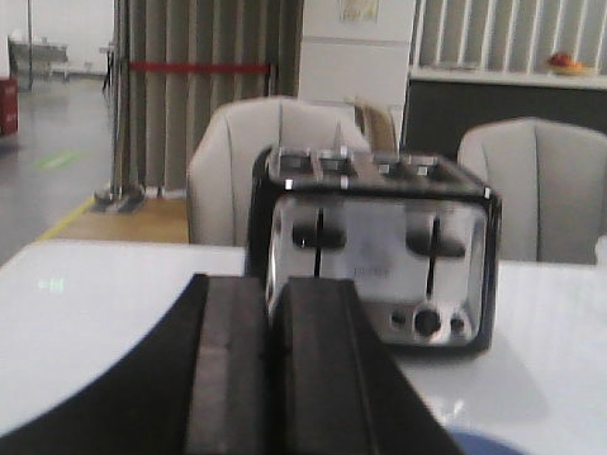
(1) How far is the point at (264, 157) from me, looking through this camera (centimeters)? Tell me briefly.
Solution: Along the camera's viewing axis, the point at (264, 157) is 76 cm out.
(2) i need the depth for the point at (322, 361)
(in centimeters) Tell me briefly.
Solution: The camera is separated from the point at (322, 361) by 9 cm.
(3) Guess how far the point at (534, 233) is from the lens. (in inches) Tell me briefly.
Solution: The z-distance from the camera to the point at (534, 233) is 59 in.
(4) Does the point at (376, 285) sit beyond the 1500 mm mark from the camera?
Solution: no
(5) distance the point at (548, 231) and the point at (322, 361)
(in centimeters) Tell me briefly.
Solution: The Euclidean distance from the point at (548, 231) to the point at (322, 361) measures 153 cm.
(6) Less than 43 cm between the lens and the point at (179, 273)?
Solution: no
